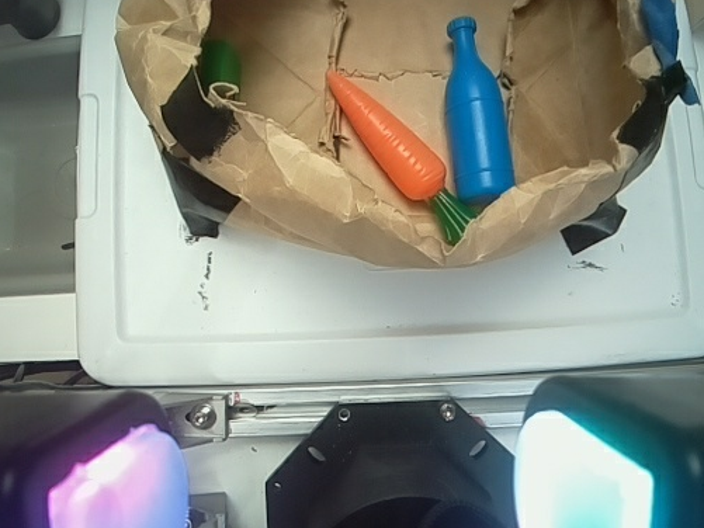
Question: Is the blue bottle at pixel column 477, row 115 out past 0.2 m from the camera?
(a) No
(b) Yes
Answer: b

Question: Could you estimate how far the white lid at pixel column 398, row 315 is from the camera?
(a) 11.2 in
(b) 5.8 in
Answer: a

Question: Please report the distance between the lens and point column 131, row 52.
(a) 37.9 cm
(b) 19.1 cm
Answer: b

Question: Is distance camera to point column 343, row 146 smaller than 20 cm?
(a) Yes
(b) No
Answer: b

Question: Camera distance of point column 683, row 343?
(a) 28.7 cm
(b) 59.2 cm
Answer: a

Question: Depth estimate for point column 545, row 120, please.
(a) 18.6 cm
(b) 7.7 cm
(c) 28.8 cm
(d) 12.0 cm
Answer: c

